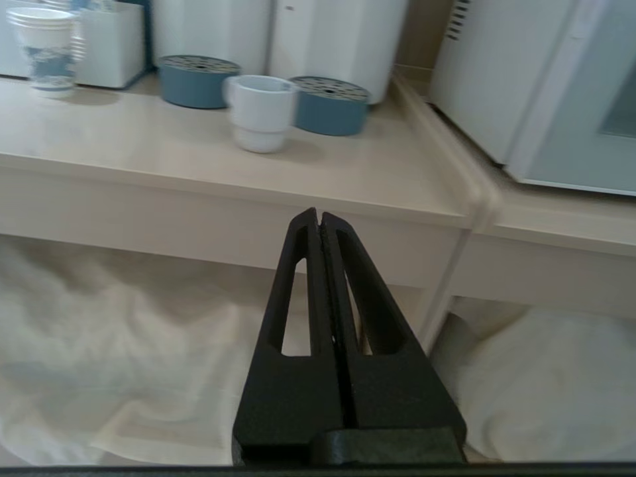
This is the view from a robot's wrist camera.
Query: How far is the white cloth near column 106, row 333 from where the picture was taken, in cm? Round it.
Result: 70
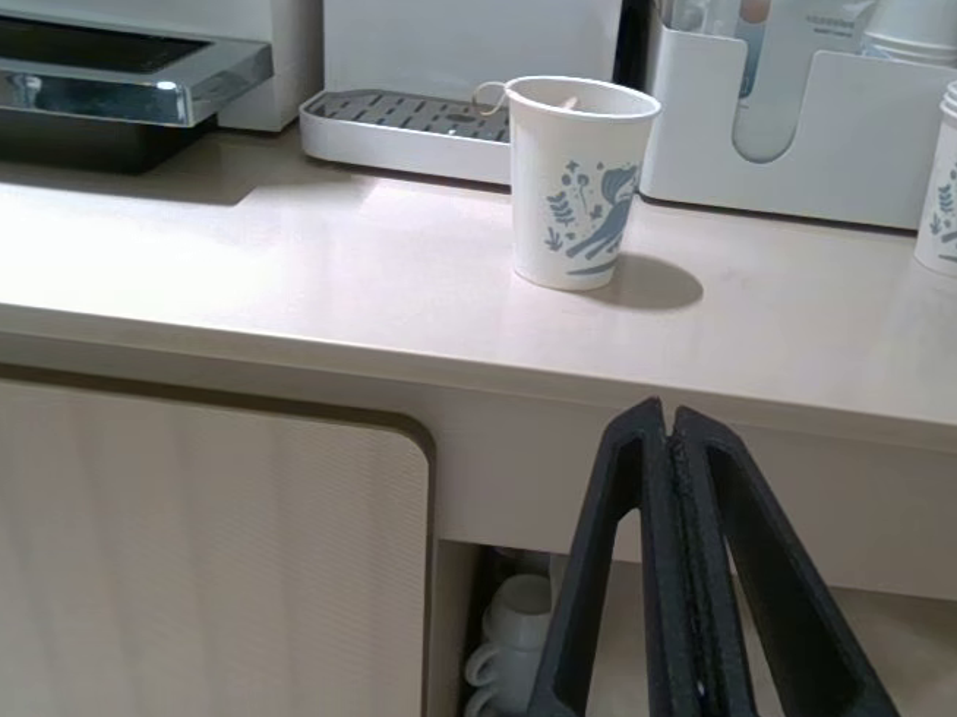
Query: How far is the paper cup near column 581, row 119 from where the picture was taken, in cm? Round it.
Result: 43
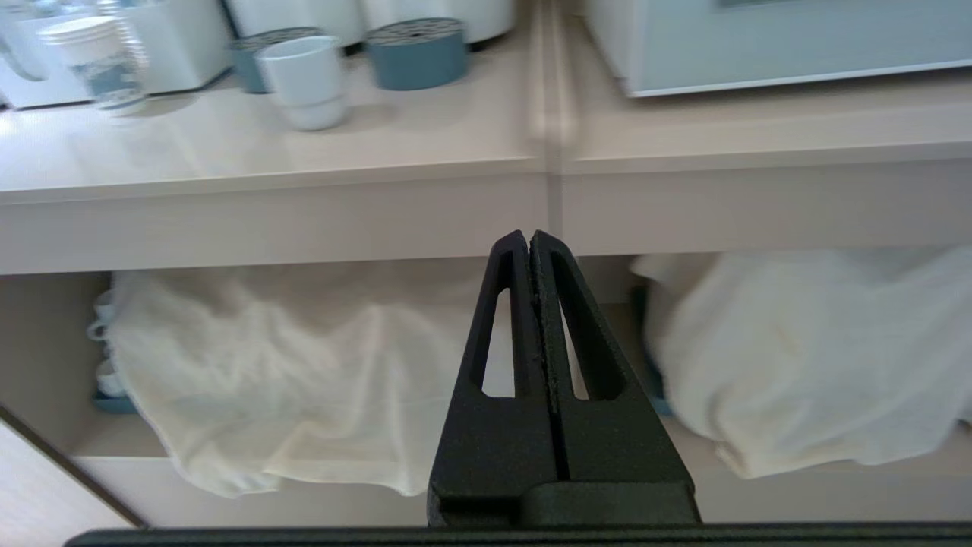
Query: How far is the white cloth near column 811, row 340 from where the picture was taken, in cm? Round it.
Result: 62
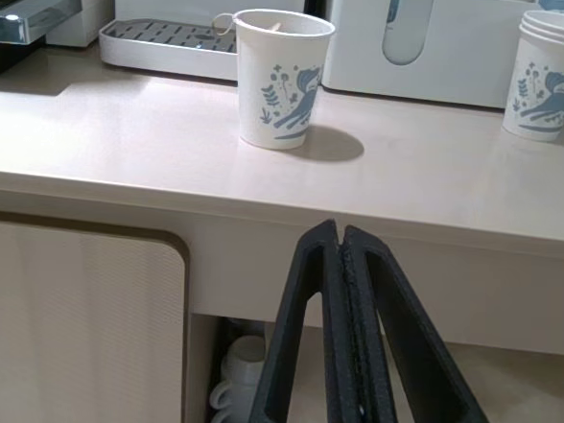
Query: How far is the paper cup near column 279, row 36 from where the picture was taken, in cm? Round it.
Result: 43
